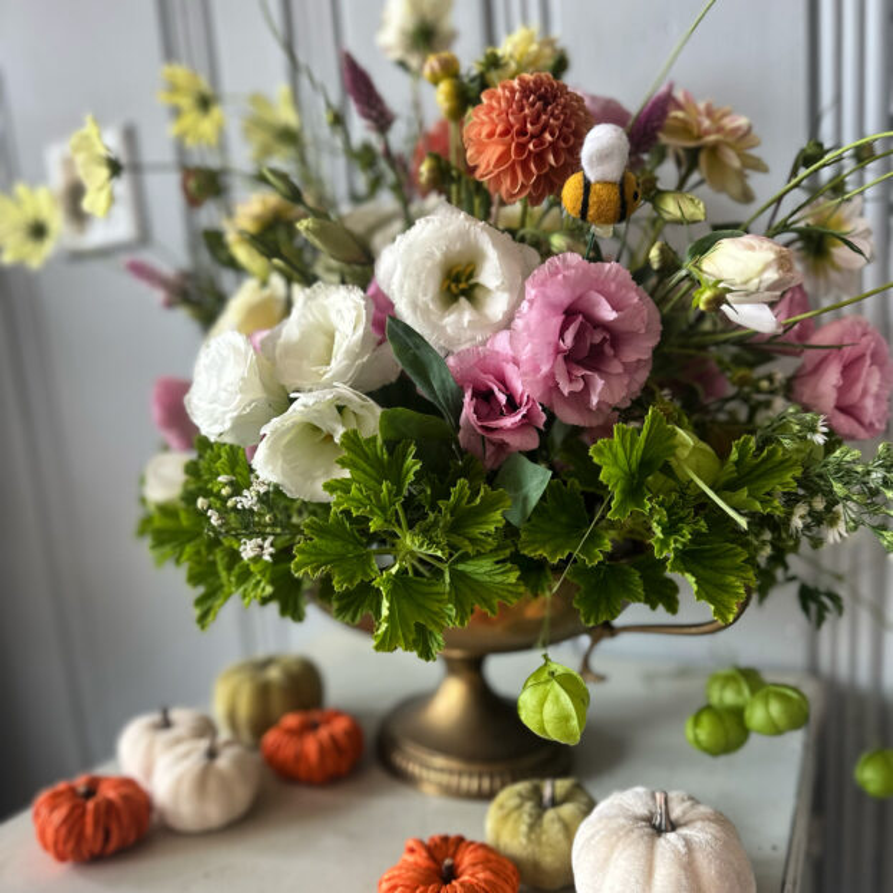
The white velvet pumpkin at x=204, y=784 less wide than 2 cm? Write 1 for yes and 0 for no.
0
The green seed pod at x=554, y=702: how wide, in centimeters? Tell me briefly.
2.9 cm, roughly.
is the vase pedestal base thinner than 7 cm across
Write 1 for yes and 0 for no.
0
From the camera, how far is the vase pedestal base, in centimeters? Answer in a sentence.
The depth is 65.8 cm.
